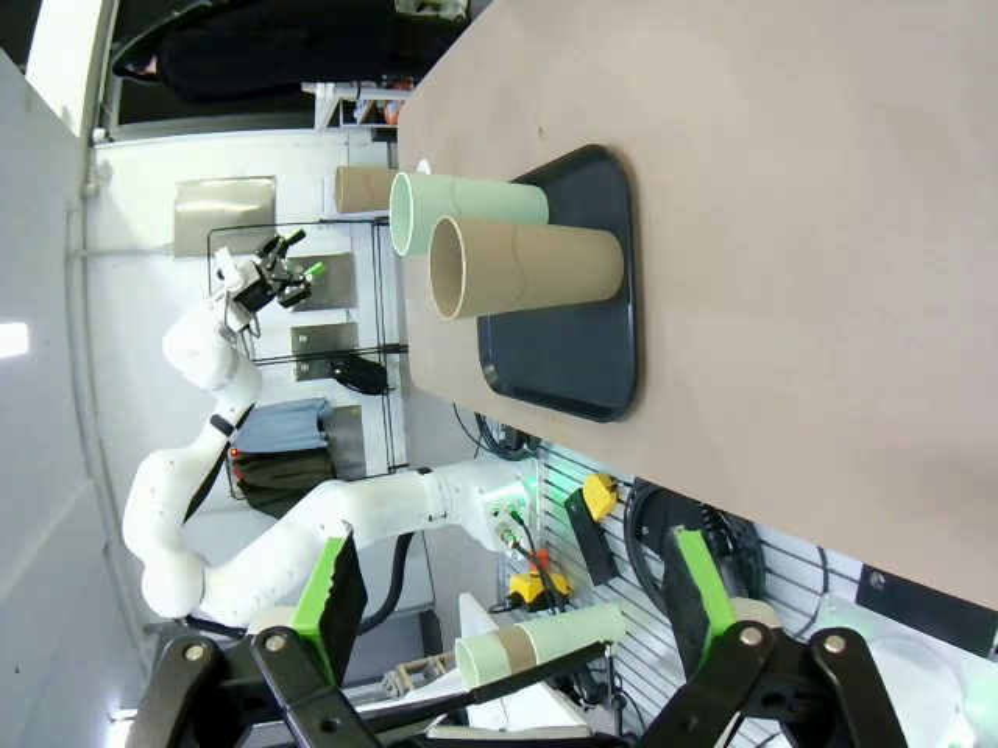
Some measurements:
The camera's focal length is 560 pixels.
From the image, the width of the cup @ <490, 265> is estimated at 7.0cm.
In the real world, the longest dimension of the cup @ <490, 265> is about 17.2cm.
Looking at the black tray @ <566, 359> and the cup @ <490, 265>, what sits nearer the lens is the cup.
